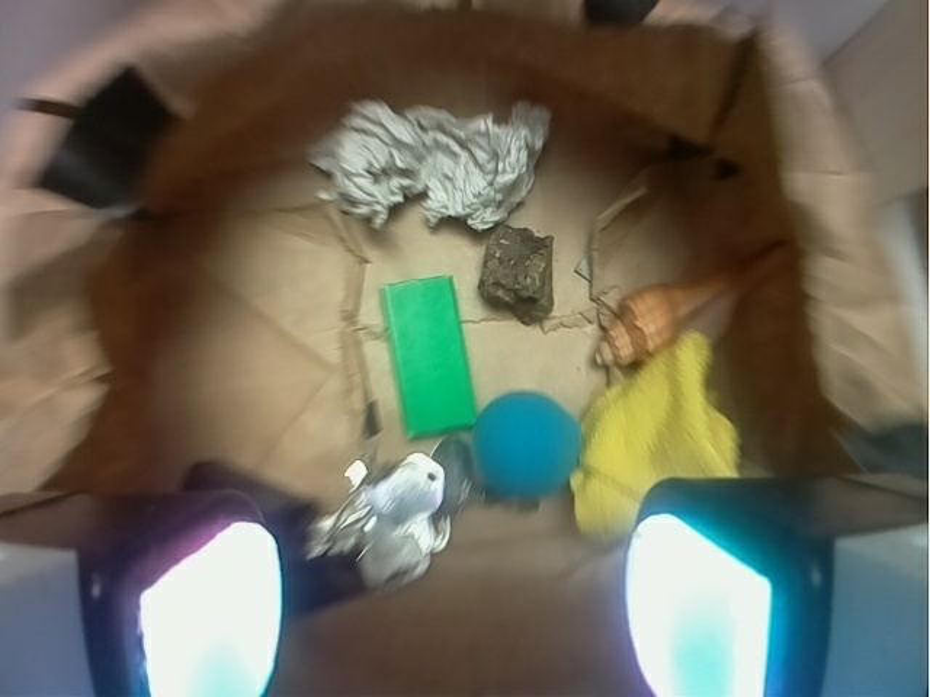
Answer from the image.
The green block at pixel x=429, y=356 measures 31 millimetres across.
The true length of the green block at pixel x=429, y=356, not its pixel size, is 64 millimetres.
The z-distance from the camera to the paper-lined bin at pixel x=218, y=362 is 204 millimetres.
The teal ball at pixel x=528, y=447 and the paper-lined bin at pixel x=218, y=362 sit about 135 millimetres from each other.
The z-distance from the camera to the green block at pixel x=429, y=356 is 194 millimetres.
